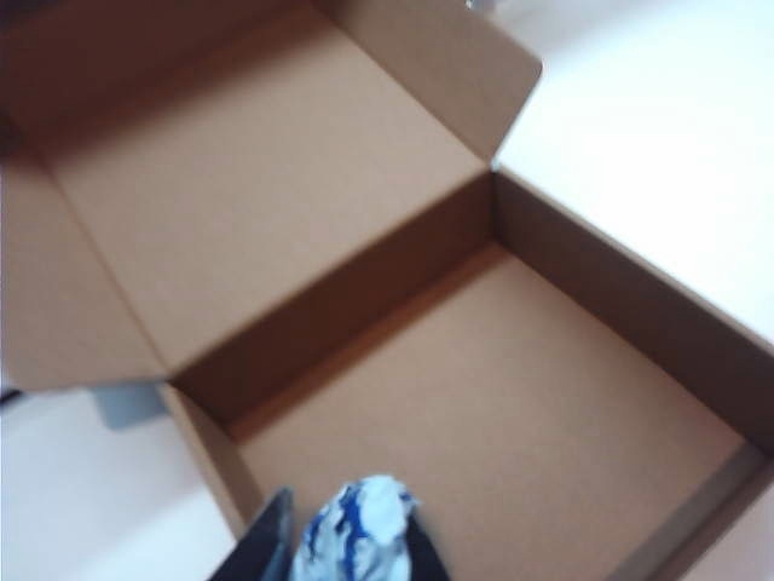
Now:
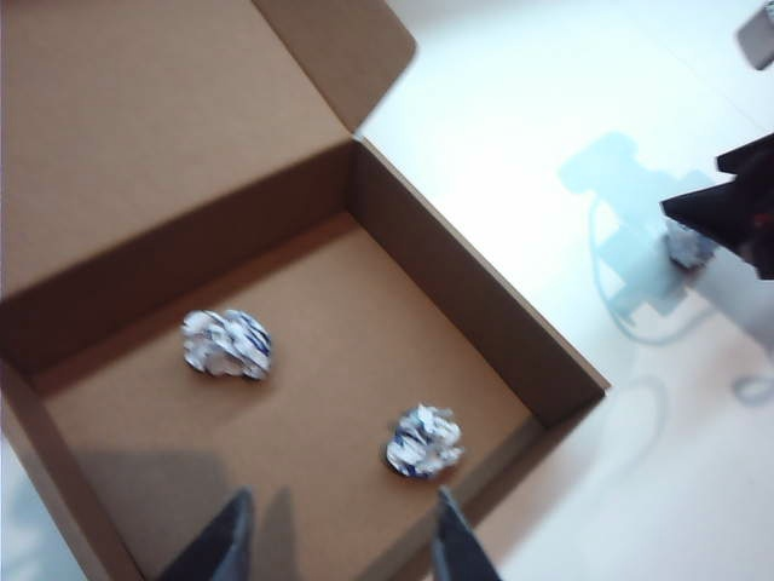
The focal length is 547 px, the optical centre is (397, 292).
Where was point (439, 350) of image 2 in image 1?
[616, 374]
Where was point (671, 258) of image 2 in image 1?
out of view
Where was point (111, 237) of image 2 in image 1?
[280, 293]
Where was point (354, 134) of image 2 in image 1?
[491, 164]
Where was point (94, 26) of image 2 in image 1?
[255, 118]
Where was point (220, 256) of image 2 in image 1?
[377, 301]
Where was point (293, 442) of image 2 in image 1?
[464, 480]
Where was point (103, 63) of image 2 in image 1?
[264, 147]
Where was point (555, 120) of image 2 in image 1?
[724, 107]
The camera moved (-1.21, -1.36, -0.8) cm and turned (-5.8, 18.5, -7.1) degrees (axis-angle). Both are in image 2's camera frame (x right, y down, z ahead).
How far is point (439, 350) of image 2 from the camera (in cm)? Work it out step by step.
Match in image 1: (616, 374)
Lens distortion: small
Without the rotation = (616, 374) rotated by (5.8, -18.5, 7.1) degrees = (420, 328)
Shift in y = 328 − 350 = -22 px
Pixels from centre = 328 − 292 = 36 px
Depth = (focal length × move down − pixels from centre × move ahead) / shift = (547 × (-1.36) − 36 × (-0.8)) / (-22) = (-743.92 − (-28.8)) / (-22) = -715.12 / (-22) = 32.5 cm
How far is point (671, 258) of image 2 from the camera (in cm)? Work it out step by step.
Match in image 1: out of view, so can't triangulate
Depth by eye ≈ 38.5 cm
